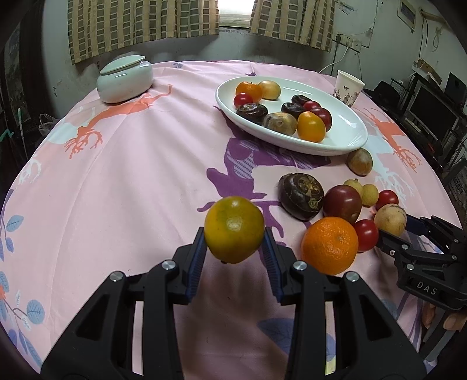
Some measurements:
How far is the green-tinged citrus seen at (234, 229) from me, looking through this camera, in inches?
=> Approx. 3.8 in.
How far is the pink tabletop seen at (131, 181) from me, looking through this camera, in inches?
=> Approx. 6.6 in.
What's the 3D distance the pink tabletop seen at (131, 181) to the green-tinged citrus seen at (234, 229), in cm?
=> Approx. 13.1 cm.
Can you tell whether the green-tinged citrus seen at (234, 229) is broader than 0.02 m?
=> Yep.
